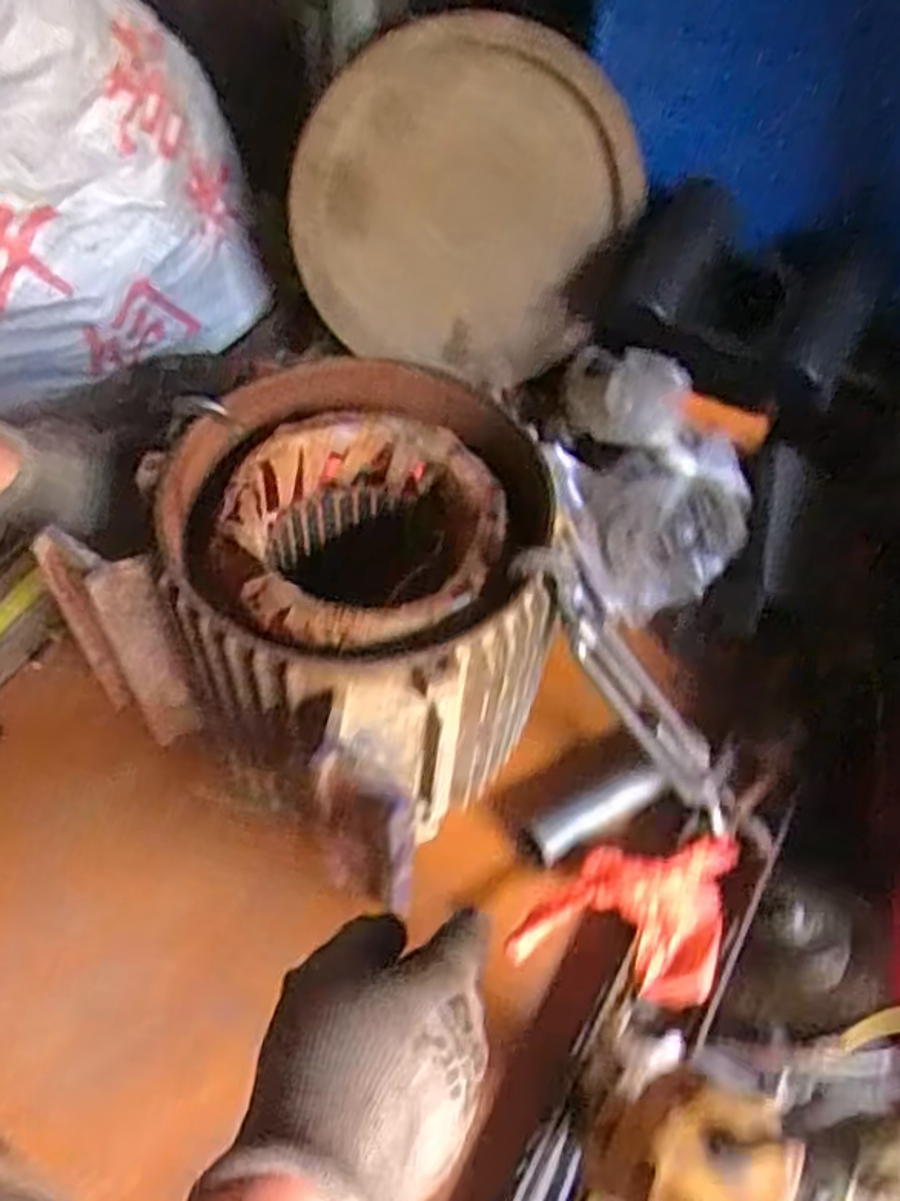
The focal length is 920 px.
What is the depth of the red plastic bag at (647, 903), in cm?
60.8
